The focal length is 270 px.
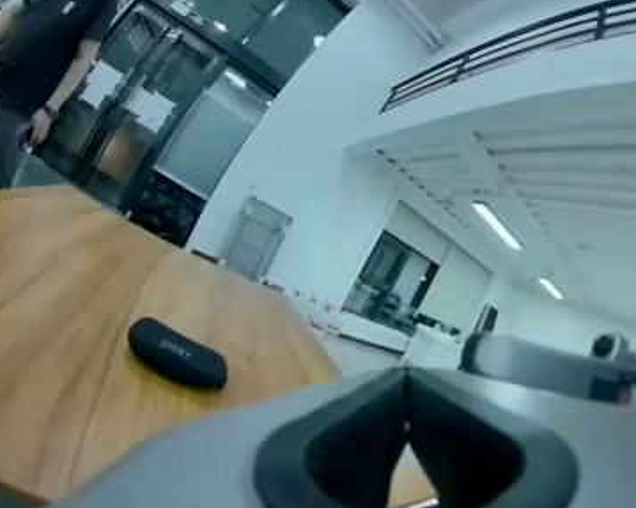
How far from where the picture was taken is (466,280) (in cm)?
463.7

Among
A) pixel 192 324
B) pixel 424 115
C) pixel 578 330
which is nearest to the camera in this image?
pixel 192 324

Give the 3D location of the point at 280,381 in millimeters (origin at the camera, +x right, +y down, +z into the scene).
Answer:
(-82, 252, 524)

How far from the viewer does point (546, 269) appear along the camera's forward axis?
320.5 centimetres

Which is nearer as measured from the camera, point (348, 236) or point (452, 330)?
point (348, 236)

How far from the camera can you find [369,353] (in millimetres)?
3959

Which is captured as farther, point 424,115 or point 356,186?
point 356,186

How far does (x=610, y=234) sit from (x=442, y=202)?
7.977 ft

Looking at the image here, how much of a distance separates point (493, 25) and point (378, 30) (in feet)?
5.637

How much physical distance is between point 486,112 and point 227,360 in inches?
79.21

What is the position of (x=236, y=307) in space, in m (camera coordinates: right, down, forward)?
(-0.237, 0.152, 0.790)

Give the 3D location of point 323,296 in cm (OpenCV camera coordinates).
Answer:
(6.6, 60.5, 384.3)

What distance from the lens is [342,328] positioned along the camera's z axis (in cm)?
394.7

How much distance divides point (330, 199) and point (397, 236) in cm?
138.0

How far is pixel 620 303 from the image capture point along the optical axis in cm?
239.3

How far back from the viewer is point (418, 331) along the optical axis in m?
3.803

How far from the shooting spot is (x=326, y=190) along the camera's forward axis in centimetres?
357.5

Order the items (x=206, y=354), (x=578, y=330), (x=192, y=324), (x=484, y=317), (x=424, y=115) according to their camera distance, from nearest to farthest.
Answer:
(x=206, y=354) → (x=192, y=324) → (x=424, y=115) → (x=578, y=330) → (x=484, y=317)

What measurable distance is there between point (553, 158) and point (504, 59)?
0.996m

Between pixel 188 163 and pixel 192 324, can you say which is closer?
pixel 192 324

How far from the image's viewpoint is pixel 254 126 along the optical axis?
3505 mm

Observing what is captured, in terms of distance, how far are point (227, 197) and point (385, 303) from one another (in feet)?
9.751

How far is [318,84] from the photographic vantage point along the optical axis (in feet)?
10.691
